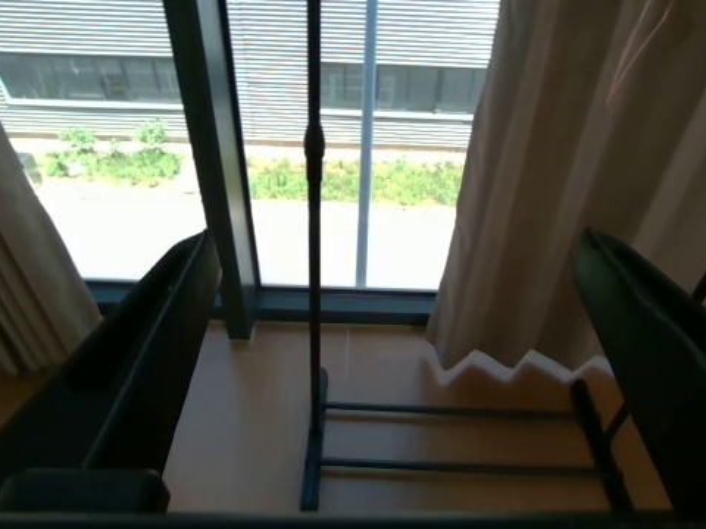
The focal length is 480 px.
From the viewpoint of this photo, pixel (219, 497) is 1152 mm away.
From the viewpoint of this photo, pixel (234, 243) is 1281 mm away.
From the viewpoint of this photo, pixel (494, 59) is 899 mm away.
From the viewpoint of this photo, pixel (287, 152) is 1287 mm away.
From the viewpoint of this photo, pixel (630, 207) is 1076 mm away.
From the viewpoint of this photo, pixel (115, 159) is 1297 mm away.
